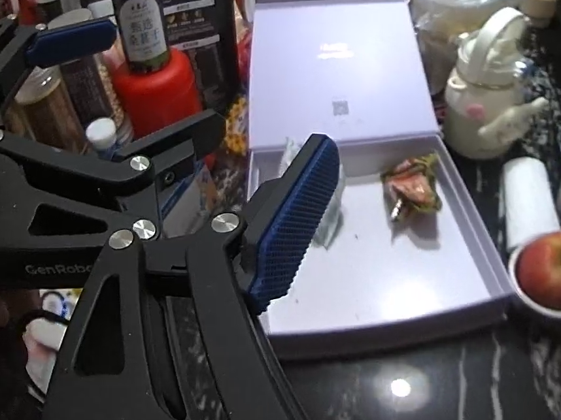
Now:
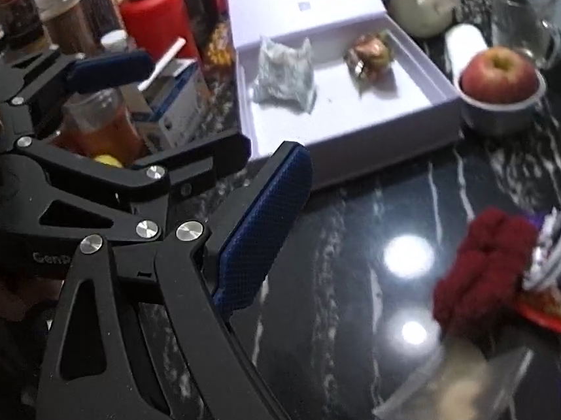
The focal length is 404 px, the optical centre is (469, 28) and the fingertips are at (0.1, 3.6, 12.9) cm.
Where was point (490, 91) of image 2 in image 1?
[552, 296]
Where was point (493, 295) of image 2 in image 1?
out of view
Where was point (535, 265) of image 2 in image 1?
out of view
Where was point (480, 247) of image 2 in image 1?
out of view
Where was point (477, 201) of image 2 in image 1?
[508, 403]
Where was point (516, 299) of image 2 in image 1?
out of view
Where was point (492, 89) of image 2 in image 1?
[554, 295]
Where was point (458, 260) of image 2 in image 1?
out of view
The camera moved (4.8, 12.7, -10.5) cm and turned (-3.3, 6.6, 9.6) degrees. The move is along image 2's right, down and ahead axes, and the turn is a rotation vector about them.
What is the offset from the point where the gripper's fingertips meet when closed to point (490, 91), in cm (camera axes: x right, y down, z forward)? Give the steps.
Same point in image 1: (552, 296)
Lens distortion: too large to triangulate
Estimated depth ~ 39.4 cm
Right of the camera = (x - centre x) * depth / focal length = (490 - 469) * 39.4 / 404 = 2.0 cm
Down from the camera = (y - centre y) * depth / focal length = (91 - 28) * 39.4 / 404 = 6.1 cm
Offset = (right, down, depth) - fingertips = (2.0, 6.1, 39.4) - (0.1, 3.6, 12.9) = (1.9, 2.5, 26.5) cm
Is that point where the fingertips would close? no
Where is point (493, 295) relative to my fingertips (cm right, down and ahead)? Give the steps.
Same point in image 1: out of view, so can't triangulate
Estimated depth ~ 21.1 cm
Right of the camera ~ 1.5 cm
Down from the camera ~ 16.6 cm
Offset = (right, down, depth) - fingertips = (1.5, 16.6, 21.1) - (0.1, 3.6, 12.9) = (1.4, 13.0, 8.2) cm
Is that point where the fingertips would close? no
